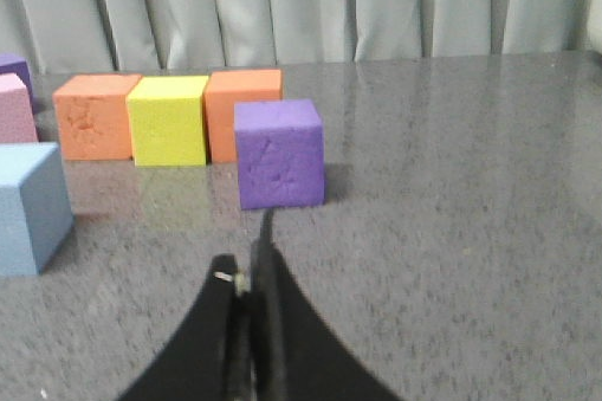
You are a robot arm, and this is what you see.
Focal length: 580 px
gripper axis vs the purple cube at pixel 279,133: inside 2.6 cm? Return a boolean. false
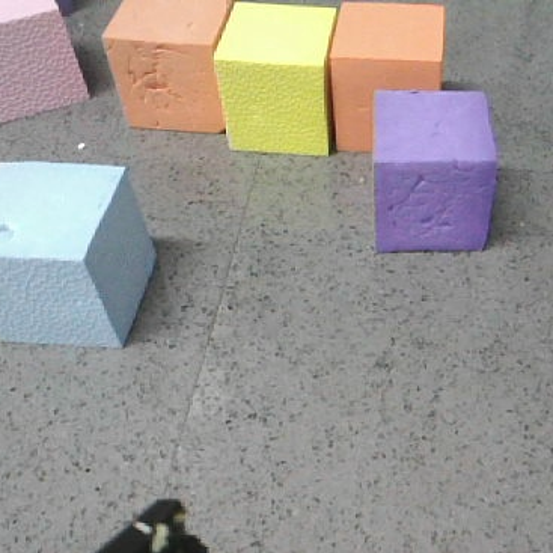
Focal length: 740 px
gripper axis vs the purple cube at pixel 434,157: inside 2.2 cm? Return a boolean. false
